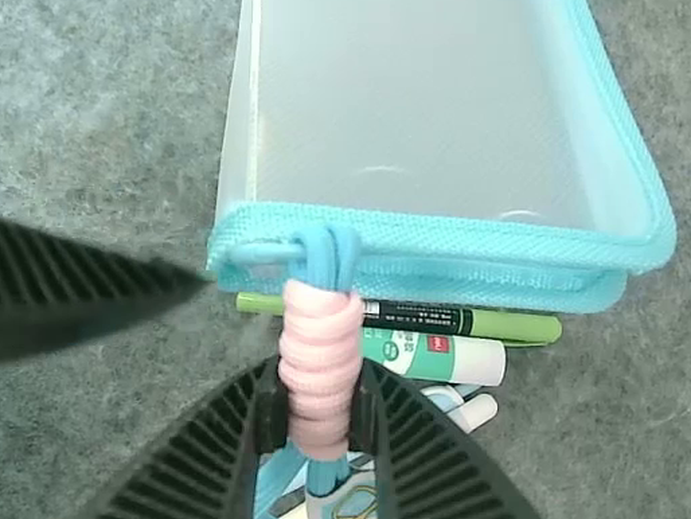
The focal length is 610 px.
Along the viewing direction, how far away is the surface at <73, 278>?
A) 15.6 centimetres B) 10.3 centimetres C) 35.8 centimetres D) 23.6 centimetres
B
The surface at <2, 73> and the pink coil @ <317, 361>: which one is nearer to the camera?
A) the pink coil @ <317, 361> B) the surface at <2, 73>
A
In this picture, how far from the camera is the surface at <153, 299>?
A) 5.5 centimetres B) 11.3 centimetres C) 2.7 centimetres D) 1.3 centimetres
B
